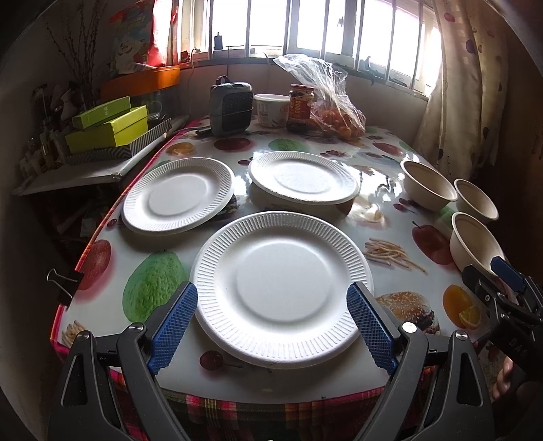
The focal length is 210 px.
Seen from the camera, the spot at pixel (157, 330) lies at a depth of 6.7 cm.
Seen from the camera, the spot at pixel (166, 269) lies at a depth of 19.8 cm.
Seen from the camera, the spot at pixel (172, 373) lies at a depth of 12.4 cm.
Seen from the camera, the spot at pixel (262, 240) lies at a depth of 23.2 cm.
Seen from the camera, the spot at pixel (305, 355) lies at a depth of 13.3 cm.
